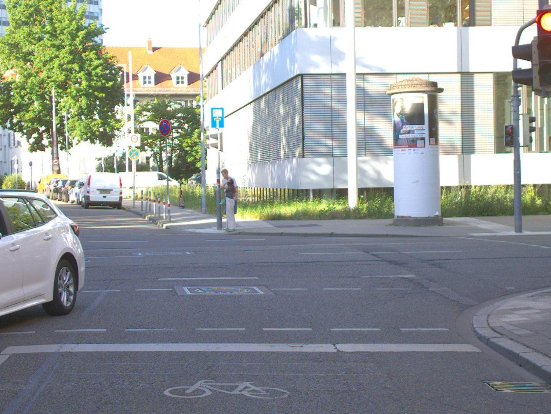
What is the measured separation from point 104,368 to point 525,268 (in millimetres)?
11239

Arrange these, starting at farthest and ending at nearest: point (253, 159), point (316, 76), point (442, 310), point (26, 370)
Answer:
point (253, 159), point (316, 76), point (442, 310), point (26, 370)

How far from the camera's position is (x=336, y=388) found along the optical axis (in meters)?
9.38

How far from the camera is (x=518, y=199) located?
41.2m

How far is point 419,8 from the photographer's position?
47.6 meters

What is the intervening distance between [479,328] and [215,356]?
3.51 meters

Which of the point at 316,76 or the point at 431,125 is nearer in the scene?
the point at 431,125

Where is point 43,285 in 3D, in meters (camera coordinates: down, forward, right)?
(0.82, 13.23, -2.44)

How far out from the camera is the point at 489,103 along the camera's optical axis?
4781 cm

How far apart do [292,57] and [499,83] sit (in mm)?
8742

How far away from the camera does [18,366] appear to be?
1032cm

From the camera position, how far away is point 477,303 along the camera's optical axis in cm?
1539

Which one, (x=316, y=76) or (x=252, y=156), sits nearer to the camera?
(x=316, y=76)

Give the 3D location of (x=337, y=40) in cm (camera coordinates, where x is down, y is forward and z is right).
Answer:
(-618, 4693, 230)

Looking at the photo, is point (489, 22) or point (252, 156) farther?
point (252, 156)

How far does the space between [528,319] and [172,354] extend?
14.7 ft

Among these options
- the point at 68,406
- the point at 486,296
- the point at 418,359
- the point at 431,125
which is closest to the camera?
the point at 68,406

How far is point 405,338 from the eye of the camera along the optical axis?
40.4 feet

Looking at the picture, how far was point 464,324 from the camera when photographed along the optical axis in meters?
13.5

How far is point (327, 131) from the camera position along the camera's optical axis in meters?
47.1

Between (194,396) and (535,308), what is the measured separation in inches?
268

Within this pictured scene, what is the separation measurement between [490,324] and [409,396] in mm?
4349

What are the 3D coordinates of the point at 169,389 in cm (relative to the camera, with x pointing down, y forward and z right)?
(133, 926, -78)
